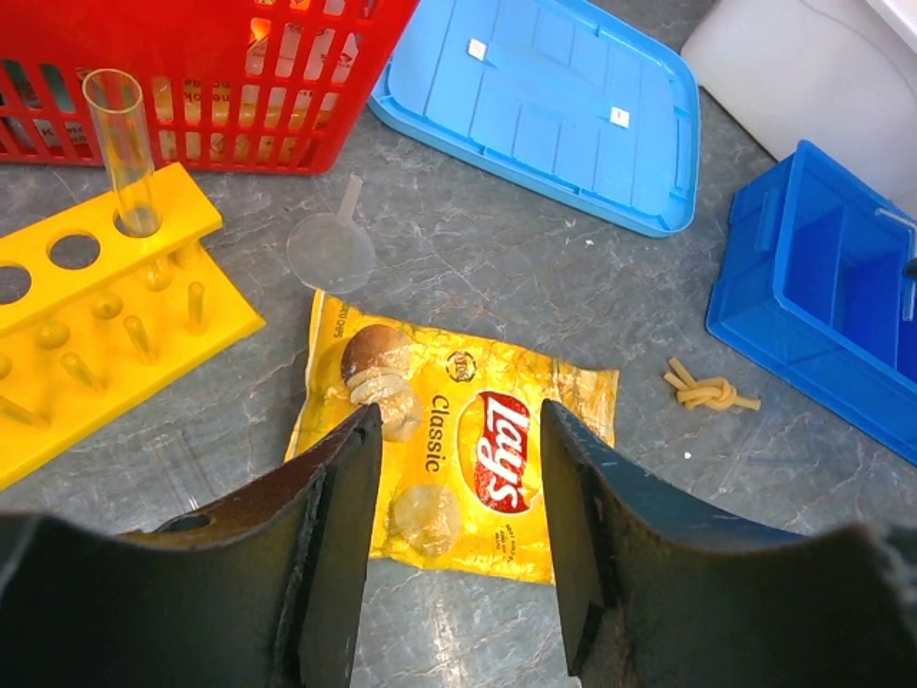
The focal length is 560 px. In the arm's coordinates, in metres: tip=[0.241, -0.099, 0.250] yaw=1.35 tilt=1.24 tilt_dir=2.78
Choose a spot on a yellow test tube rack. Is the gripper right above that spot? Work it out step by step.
Yellow test tube rack: pixel (96, 336)
Where the gripper would land: (331, 496)
Offset right in the picture ≈ -0.144 m
Offset up in the picture ≈ 0.085 m
Picture right, in the arm's axes = (cos(yaw), sin(yaw)) = (cos(1.35), sin(1.35)) = (0.219, 0.976)
Picture up, in the arm's axes = (-sin(yaw), cos(yaw)) = (-0.976, 0.219)
Move = offset right · picture right + offset up · picture up = -0.144 · (0.219, 0.976) + 0.085 · (-0.976, 0.219) = (-0.114, -0.122) m
Goal = tip + move = (0.241, -0.099) + (-0.114, -0.122) = (0.127, -0.221) m
Length of the move = √((-0.114)² + (-0.122)²) = 0.167 m
Lined up (within 0.02 m)? 0.167 ≥ 0.02, so no
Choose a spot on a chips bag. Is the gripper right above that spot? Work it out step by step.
Chips bag: pixel (460, 505)
Where the gripper would land: (331, 496)
Offset right in the picture ≈ 0.081 m
Offset up in the picture ≈ -0.005 m
Picture right, in the arm's axes = (cos(yaw), sin(yaw)) = (cos(1.35), sin(1.35)) = (0.219, 0.976)
Picture up, in the arm's axes = (-sin(yaw), cos(yaw)) = (-0.976, 0.219)
Move = offset right · picture right + offset up · picture up = 0.081 · (0.219, 0.976) + (-0.005) · (-0.976, 0.219) = (0.023, 0.078) m
Goal = tip + move = (0.241, -0.099) + (0.023, 0.078) = (0.264, -0.021) m
Length of the move = √(0.023² + 0.078²) = 0.081 m
Lined up (within 0.02 m)? 0.081 ≥ 0.02, so no
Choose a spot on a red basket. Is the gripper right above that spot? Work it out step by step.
Red basket: pixel (272, 78)
Where the gripper would land: (331, 496)
Offset right in the picture ≈ -0.063 m
Offset up in the picture ≈ 0.205 m
Picture right, in the arm's axes = (cos(yaw), sin(yaw)) = (cos(1.35), sin(1.35)) = (0.219, 0.976)
Picture up, in the arm's axes = (-sin(yaw), cos(yaw)) = (-0.976, 0.219)
Move = offset right · picture right + offset up · picture up = -0.063 · (0.219, 0.976) + 0.205 · (-0.976, 0.219) = (-0.214, -0.017) m
Goal = tip + move = (0.241, -0.099) + (-0.214, -0.017) = (0.027, -0.116) m
Length of the move = √((-0.214)² + (-0.017)²) = 0.215 m
Lined up (within 0.02 m)? 0.215 ≥ 0.02, so no
